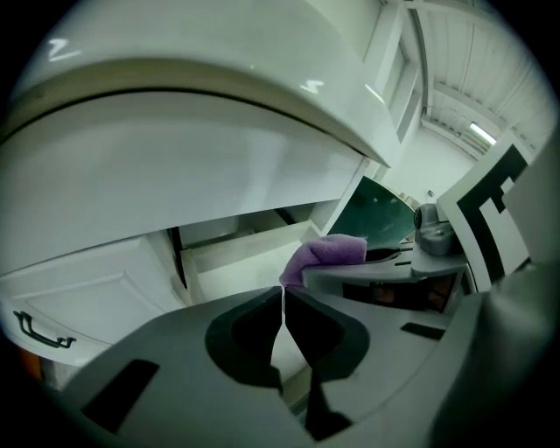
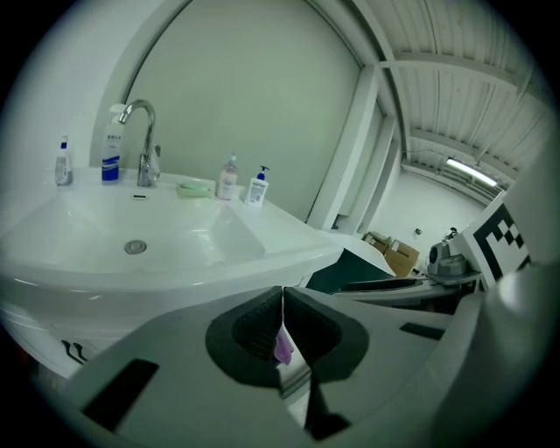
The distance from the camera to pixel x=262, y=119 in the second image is 25 inches.
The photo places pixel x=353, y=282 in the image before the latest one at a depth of 3 inches.
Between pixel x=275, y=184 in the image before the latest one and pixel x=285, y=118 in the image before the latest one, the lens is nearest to pixel x=285, y=118 in the image before the latest one.
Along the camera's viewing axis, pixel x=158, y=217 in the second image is 12 inches out.
